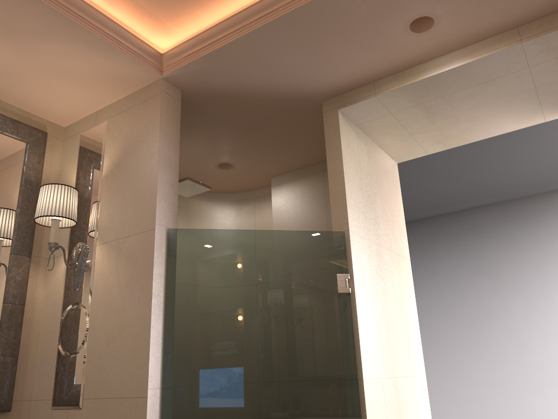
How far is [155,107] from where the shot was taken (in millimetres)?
2177

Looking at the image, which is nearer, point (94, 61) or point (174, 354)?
point (94, 61)

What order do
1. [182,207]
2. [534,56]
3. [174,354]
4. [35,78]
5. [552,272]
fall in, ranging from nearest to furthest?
[534,56] < [35,78] < [182,207] < [552,272] < [174,354]

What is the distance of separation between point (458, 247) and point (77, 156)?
11.6 feet

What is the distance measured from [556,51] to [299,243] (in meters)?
4.10

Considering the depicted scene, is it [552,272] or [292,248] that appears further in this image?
[292,248]

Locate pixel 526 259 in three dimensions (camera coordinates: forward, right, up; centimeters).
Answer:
(424, 217, -44)

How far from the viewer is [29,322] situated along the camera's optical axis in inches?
86.7

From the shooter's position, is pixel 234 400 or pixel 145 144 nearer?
pixel 145 144

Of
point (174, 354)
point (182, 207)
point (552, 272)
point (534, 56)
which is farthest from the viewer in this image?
point (174, 354)

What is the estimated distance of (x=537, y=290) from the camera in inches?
163

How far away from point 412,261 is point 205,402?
2528 mm

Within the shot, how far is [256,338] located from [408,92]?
380 centimetres

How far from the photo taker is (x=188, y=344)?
16.7 feet

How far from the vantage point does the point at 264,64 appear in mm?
2142

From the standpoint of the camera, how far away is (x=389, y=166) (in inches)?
113

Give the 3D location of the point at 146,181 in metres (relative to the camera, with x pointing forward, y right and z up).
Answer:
(2.07, -0.57, 0.12)

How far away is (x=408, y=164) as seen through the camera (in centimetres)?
360

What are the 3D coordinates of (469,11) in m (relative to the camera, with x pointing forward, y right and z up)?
(1.88, 0.74, 0.77)

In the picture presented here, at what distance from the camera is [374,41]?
6.66 ft

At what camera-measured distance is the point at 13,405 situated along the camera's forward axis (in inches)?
81.4

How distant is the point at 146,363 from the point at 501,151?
111 inches

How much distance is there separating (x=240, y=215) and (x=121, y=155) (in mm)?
1394
